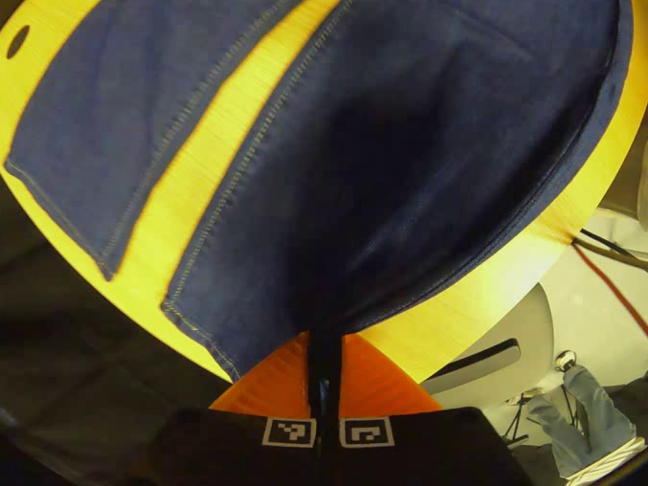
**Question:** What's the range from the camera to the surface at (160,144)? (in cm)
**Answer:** 17 cm

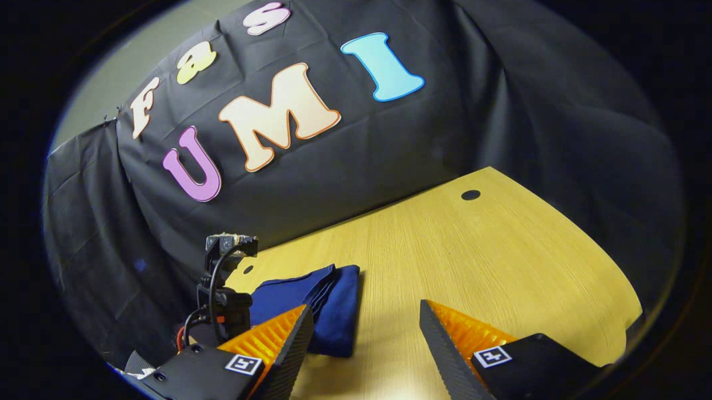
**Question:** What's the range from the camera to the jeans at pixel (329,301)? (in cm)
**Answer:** 37 cm

